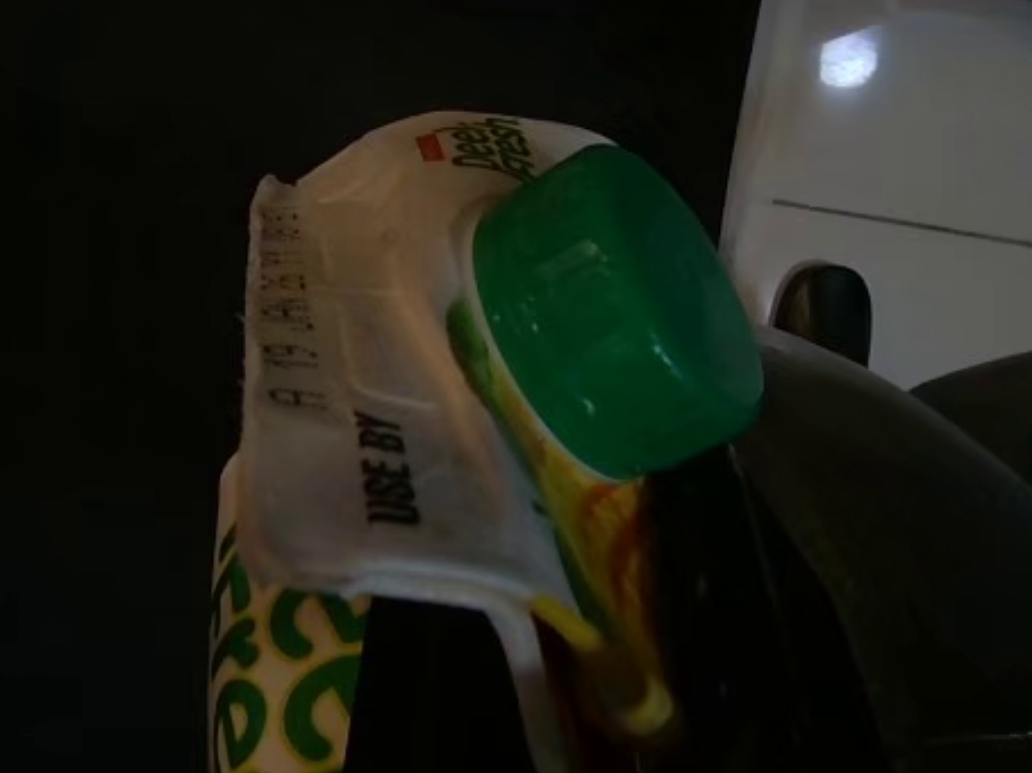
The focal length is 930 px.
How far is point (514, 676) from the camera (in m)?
0.066
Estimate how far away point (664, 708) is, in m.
0.067
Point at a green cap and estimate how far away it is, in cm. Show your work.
Position in the image: (605, 294)
Edge pixels: (544, 175), (685, 458)
Size in pixels = √((685 − 544)² + (458 − 175)²) = 316 px
Actual size ≈ 2.5 cm
Depth = focal length × actual size ÷ size in pixels = 930 × 2.5 ÷ 316 = 7.4 cm
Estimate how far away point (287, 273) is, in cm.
8.2
